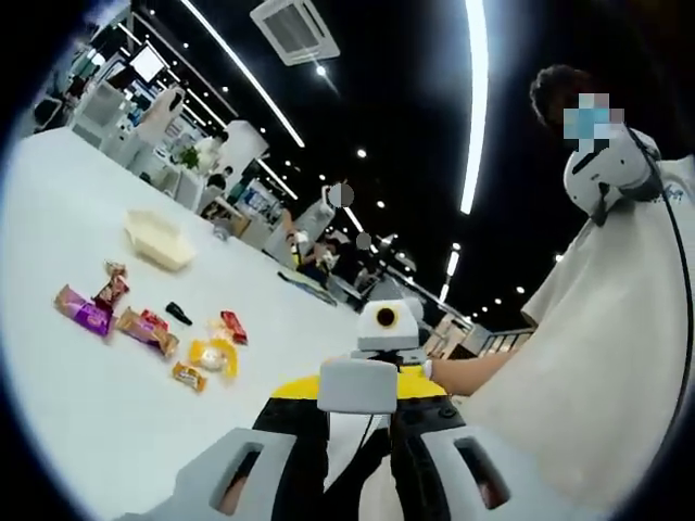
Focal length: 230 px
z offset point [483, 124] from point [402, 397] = 128.0 centimetres
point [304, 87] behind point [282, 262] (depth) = 102.5 centimetres
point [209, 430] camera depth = 15.4 centimetres
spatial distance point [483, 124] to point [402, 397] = 203.7 centimetres
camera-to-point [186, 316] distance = 28.5 centimetres
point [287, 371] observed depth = 38.6 centimetres
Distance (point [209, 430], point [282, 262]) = 152.7 centimetres
